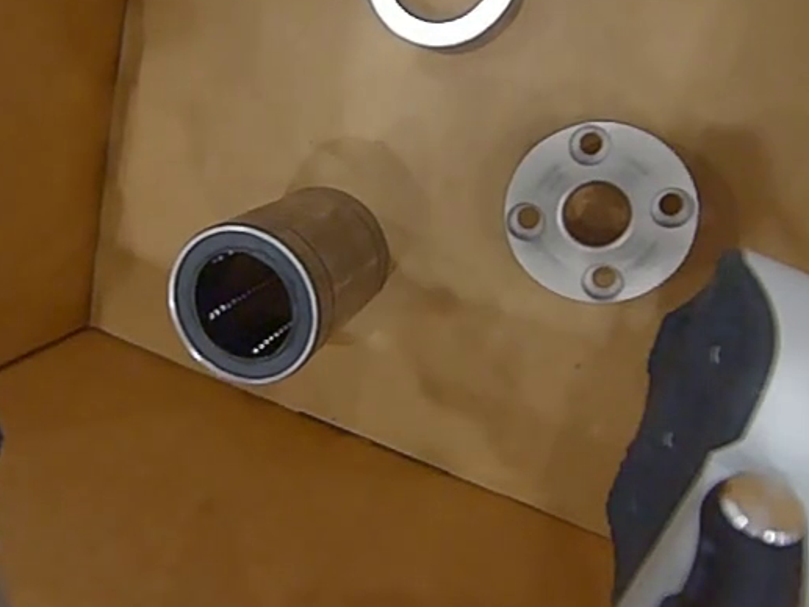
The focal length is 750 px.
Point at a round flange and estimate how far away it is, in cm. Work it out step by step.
Position in the image: (598, 201)
Edge pixels: (507, 189), (694, 236)
Apparent size = sqrt((694 - 507)^2 + (236 - 189)^2) = 193 px
Real size ≈ 5.7 cm
Depth = focal length * real size / apparent size = 750 * 5.7 / 193 = 22.2 cm
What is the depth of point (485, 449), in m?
0.282
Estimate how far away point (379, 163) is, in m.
0.271
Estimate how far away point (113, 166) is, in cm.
31.7
